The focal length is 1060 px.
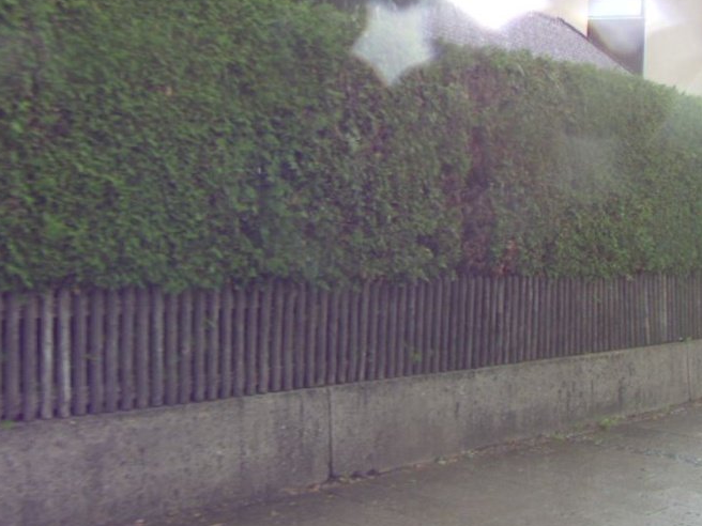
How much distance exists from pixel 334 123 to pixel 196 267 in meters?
1.17

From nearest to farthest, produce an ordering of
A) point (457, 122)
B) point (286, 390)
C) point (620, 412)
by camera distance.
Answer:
1. point (286, 390)
2. point (457, 122)
3. point (620, 412)

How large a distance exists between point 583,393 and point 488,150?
207 cm

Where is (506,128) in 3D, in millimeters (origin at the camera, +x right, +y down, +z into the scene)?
(984, -842, 7153)

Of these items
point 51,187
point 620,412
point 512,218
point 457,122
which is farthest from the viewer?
point 620,412

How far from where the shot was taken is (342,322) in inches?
239

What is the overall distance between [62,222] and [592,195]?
4.68 meters

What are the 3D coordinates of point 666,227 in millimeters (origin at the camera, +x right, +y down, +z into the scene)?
(2480, -284, 9019)

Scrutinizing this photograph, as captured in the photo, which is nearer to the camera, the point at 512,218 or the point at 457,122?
the point at 457,122

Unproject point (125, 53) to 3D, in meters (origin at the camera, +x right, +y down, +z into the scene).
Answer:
(-1.02, -0.91, 4.71)

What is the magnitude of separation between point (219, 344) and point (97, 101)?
139 cm

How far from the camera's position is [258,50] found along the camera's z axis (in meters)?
5.36

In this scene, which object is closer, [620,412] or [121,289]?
[121,289]

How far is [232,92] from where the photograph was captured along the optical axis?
17.2ft

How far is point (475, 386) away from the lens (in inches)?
273

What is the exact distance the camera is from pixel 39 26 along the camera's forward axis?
14.2 ft

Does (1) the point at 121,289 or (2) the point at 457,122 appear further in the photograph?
(2) the point at 457,122

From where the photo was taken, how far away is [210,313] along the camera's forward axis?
528 cm

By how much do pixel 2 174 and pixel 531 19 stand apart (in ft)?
40.0

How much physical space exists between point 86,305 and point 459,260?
10.3ft

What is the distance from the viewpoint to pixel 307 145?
5.58 meters

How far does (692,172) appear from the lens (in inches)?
368

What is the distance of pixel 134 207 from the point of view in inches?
188
